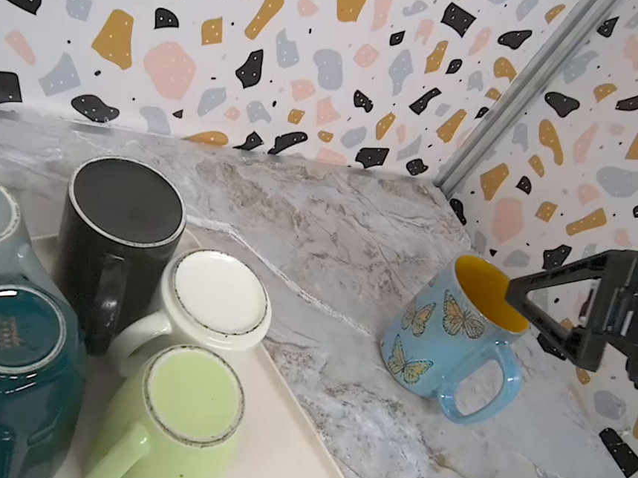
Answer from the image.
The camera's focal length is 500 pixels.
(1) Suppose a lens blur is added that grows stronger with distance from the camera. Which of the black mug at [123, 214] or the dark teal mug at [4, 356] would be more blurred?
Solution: The black mug
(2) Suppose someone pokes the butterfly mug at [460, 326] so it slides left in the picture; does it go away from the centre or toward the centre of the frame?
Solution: Toward the centre
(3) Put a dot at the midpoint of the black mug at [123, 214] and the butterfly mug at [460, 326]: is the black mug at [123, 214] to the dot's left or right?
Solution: Left
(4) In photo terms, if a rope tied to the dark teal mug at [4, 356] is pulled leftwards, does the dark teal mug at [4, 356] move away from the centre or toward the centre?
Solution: Away from the centre
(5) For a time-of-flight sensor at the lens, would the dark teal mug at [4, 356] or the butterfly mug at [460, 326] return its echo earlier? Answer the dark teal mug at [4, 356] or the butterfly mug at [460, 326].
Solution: The dark teal mug
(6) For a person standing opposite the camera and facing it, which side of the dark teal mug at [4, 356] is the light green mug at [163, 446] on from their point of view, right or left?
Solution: Left
